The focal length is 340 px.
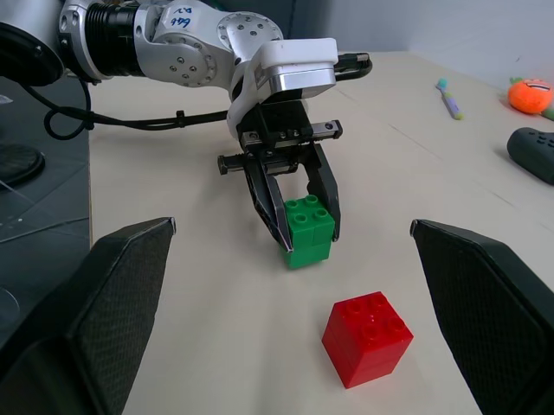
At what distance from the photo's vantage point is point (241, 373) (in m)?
0.190

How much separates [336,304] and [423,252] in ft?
0.338

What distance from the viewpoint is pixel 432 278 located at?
0.294ft

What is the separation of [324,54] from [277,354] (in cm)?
17.3

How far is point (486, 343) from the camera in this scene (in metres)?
0.068

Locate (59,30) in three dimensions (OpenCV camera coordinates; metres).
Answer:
(-0.169, -0.138, 0.269)

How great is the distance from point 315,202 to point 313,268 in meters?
0.052

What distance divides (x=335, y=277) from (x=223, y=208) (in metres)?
0.113

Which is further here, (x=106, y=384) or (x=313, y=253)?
(x=313, y=253)

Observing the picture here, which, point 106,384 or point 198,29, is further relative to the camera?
point 198,29

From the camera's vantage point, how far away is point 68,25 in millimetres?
265

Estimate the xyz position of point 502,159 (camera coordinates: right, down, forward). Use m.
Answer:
(0.302, -0.061, 0.450)

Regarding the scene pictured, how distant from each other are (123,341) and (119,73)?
290 mm

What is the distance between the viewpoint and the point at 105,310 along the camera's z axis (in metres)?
0.061

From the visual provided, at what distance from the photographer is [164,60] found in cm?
27.5

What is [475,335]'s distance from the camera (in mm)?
71

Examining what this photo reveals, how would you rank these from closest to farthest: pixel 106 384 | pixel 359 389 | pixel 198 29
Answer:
pixel 106 384 → pixel 359 389 → pixel 198 29

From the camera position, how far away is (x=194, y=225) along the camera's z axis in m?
0.279

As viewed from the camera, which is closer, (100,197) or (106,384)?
(106,384)

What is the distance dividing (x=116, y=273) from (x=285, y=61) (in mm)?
150

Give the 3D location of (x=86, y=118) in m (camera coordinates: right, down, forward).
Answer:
(-0.197, -0.092, 0.358)

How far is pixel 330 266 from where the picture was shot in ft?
0.852

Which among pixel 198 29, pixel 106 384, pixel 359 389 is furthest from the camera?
pixel 198 29
